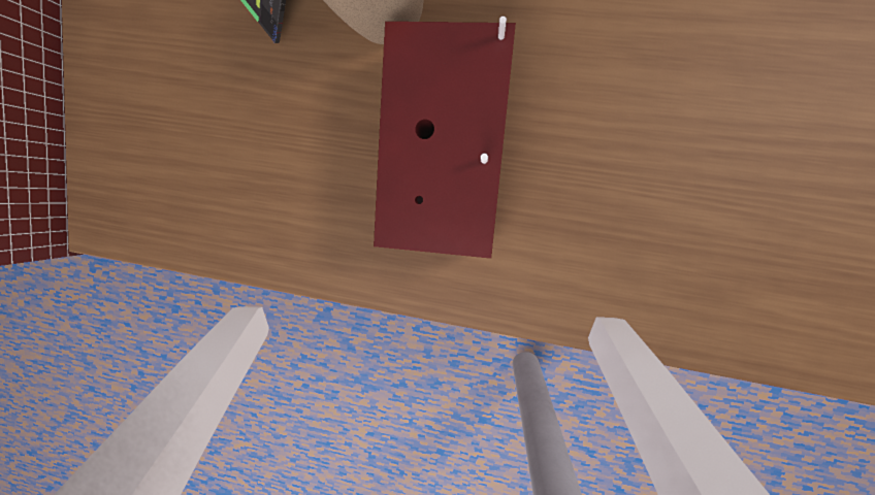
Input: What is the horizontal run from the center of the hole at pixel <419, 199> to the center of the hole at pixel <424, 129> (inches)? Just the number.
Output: 2.5
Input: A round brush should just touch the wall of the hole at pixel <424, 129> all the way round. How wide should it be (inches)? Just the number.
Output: 0.7
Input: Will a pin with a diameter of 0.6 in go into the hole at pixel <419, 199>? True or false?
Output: false
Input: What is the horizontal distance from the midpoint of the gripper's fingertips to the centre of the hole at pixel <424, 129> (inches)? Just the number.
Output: 4.2
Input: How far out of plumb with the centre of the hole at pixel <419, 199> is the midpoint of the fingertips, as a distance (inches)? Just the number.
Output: 2.3
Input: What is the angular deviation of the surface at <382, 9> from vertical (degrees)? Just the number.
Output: 2
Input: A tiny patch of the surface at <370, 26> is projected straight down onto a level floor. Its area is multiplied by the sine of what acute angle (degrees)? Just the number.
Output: 5
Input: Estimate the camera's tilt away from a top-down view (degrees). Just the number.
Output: 11
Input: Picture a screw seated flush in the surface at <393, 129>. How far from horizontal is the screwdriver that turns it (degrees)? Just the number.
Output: 90
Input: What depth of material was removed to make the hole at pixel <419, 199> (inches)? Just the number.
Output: 0.4
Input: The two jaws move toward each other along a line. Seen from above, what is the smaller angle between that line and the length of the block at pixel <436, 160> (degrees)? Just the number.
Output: 88
